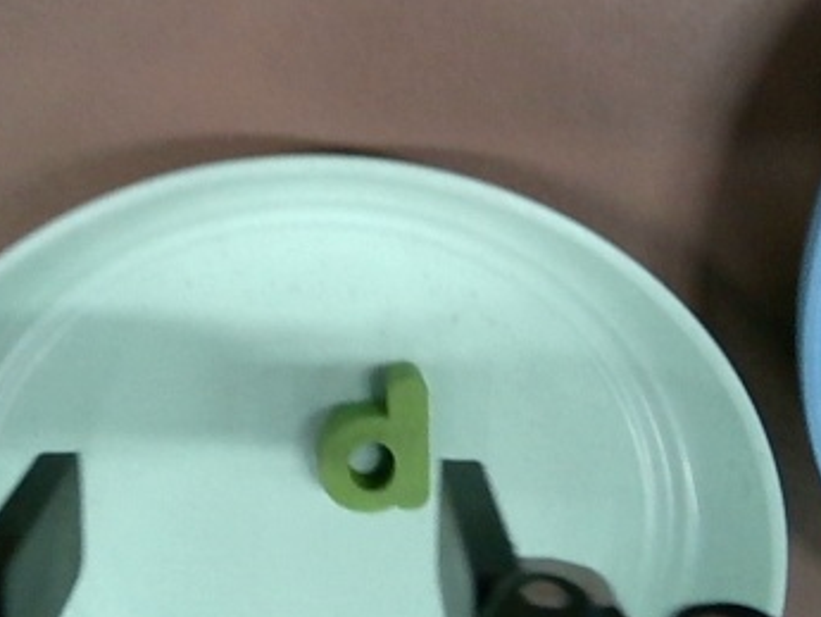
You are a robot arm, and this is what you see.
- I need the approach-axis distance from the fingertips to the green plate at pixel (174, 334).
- roughly 34 mm
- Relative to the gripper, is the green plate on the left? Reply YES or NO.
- YES
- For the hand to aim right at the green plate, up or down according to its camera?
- up
